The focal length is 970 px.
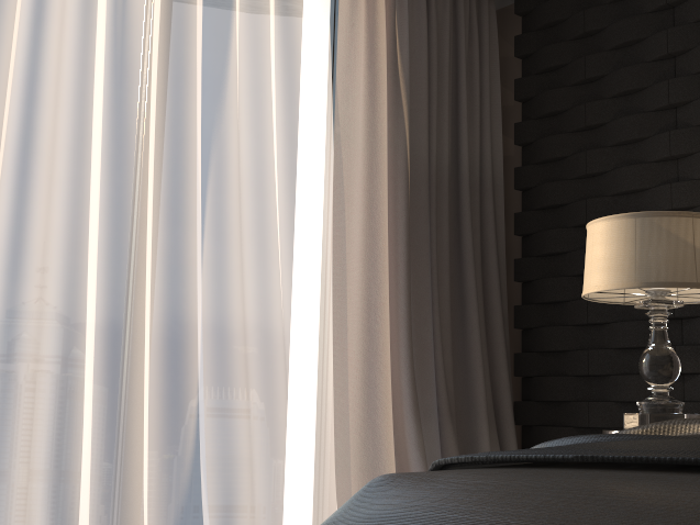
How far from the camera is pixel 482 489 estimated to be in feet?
4.14

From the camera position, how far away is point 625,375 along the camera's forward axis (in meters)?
3.53

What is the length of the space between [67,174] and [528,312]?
1.99 m

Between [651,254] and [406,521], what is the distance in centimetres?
169

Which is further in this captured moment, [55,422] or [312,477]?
[312,477]

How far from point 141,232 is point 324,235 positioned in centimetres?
80

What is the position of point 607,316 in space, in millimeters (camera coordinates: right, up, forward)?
(988, -210, 3646)

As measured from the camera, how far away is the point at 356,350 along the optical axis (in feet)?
11.5

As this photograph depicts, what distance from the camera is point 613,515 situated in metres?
1.04

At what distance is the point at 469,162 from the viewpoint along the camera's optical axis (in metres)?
4.09

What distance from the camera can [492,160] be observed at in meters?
4.18

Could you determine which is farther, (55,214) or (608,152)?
(608,152)

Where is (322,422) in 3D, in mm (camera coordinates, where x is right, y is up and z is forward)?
(-93, -557, 3403)

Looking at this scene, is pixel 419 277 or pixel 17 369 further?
pixel 419 277

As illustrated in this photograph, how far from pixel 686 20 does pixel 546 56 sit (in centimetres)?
67

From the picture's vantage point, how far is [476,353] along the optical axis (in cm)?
379

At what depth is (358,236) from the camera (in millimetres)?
3575

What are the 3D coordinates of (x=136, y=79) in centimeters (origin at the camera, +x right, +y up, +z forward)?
(-62, 54, 291)

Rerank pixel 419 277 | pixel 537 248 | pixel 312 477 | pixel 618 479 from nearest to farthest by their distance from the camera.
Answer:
pixel 618 479, pixel 312 477, pixel 419 277, pixel 537 248

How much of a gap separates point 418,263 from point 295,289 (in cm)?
57

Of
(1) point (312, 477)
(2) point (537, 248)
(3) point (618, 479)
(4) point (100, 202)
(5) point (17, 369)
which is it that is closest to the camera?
(3) point (618, 479)

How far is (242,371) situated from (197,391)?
207 mm

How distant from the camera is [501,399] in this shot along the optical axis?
391cm
